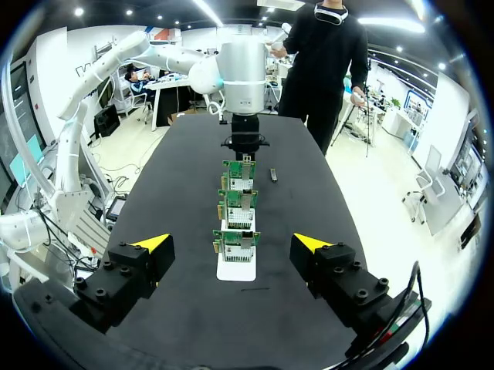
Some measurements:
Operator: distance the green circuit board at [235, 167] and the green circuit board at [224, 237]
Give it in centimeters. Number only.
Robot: 14.8
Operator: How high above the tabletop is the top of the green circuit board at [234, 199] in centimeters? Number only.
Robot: 14.7
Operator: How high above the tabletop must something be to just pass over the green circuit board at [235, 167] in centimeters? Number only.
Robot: 14.4
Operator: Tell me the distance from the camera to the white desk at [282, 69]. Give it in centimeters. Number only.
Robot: 418.2
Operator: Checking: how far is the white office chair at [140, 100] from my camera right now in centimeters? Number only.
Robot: 240.9
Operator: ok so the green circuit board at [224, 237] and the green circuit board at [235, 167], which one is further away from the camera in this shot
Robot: green circuit board at [235, 167]
